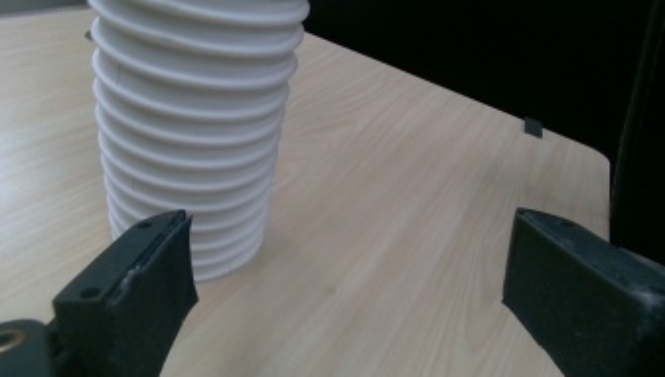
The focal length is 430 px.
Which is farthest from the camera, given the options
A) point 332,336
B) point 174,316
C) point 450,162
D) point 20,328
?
point 450,162

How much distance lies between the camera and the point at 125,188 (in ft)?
0.627

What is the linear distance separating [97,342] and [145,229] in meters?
0.027

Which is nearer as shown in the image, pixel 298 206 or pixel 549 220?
pixel 549 220

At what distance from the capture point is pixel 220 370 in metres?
0.187

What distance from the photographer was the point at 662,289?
6.6 cm

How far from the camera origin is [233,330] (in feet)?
0.674

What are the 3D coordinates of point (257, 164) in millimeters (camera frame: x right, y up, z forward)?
(-37, 11, 207)

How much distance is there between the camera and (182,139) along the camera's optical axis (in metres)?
0.170

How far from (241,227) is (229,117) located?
0.227 feet

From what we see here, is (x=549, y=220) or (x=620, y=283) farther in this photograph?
(x=549, y=220)

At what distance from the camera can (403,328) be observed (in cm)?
23.1

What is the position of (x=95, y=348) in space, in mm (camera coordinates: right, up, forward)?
(-36, -25, 63)

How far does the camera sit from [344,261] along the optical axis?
0.262 meters

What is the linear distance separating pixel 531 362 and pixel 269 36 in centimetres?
21.2

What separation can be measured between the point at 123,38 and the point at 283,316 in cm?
14.7

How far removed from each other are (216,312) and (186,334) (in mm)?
18

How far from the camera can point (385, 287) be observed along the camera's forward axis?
0.253 meters

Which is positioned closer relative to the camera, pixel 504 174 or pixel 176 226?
pixel 176 226

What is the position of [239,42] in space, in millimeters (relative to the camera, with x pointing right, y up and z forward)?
(-34, 53, 156)

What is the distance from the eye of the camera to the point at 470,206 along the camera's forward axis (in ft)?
1.132

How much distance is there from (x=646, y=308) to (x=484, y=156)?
0.374m

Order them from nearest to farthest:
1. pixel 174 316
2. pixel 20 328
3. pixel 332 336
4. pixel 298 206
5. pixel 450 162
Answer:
pixel 20 328 → pixel 174 316 → pixel 332 336 → pixel 298 206 → pixel 450 162
